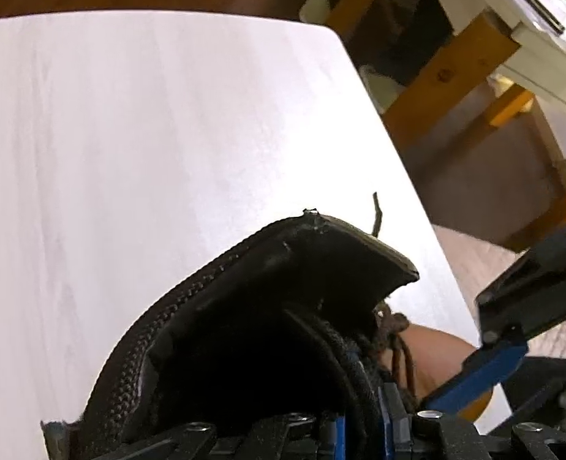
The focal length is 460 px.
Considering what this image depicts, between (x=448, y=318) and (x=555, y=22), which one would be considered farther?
(x=555, y=22)

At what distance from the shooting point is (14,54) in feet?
0.997

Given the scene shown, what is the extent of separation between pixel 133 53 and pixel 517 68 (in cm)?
91.3

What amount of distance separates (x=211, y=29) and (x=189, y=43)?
0.035 meters

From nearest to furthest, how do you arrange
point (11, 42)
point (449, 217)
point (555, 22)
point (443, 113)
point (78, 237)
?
1. point (78, 237)
2. point (11, 42)
3. point (555, 22)
4. point (443, 113)
5. point (449, 217)

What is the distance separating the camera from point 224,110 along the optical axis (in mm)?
357

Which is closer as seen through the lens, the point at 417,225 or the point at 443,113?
the point at 417,225

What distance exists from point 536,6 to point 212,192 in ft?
3.037

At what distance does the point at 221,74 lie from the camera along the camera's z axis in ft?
1.240

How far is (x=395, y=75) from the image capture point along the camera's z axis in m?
1.719

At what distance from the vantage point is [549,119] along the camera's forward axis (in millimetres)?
2068

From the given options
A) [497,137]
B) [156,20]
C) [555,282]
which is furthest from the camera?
[497,137]

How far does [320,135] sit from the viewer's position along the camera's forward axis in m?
0.386

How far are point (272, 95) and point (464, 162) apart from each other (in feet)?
4.824

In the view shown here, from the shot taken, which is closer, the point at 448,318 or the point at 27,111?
the point at 27,111

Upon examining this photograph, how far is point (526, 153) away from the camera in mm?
1944

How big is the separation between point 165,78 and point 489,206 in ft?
4.977

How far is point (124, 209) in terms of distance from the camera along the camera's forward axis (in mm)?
284

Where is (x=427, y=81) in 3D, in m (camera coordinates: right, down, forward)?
(0.339, -0.373, 1.048)

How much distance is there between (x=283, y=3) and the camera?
1.781 m

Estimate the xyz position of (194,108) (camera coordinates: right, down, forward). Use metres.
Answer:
(-0.071, -0.095, 0.348)

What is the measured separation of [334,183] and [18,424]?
28.2cm

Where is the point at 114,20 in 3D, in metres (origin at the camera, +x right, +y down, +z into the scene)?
(-0.155, -0.187, 0.359)
